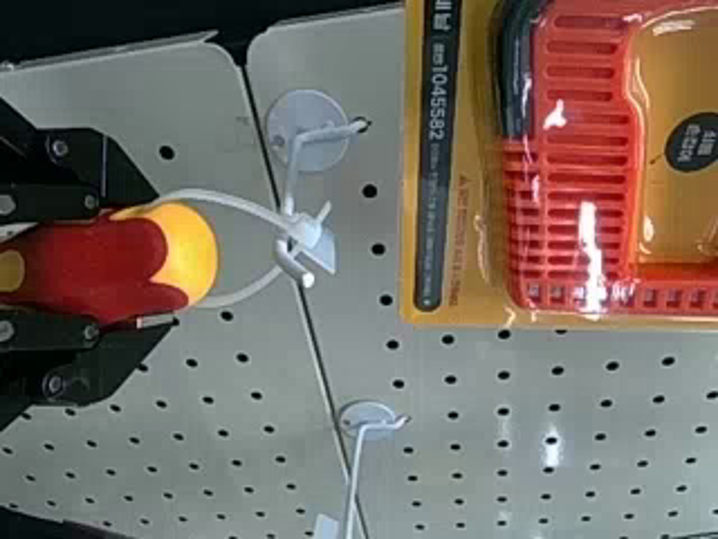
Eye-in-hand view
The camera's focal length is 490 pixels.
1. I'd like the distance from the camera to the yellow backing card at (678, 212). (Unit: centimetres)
12.5 centimetres
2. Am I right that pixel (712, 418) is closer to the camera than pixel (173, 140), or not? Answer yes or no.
no
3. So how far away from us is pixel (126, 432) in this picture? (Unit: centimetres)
30.0 centimetres
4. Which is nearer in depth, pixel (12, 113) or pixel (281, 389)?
pixel (12, 113)
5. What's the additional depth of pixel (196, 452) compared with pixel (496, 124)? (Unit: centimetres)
19.4 centimetres
